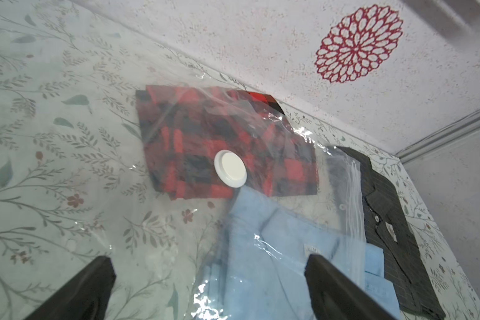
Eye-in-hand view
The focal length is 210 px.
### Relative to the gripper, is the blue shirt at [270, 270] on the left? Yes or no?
No

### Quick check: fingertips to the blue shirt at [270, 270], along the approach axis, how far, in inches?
~4.3 in

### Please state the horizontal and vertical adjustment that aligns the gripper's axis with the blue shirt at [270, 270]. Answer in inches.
Right: 2.8 in, down: 6.4 in

